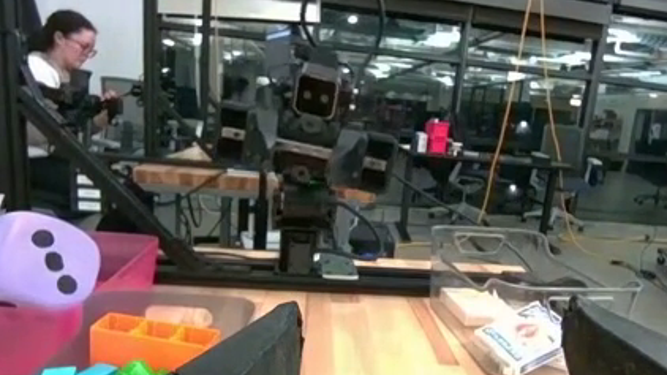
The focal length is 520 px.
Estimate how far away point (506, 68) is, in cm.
445.1
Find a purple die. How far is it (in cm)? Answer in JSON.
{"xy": [26, 263], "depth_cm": 41.9}
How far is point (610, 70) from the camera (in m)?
4.652
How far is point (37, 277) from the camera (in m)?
0.423
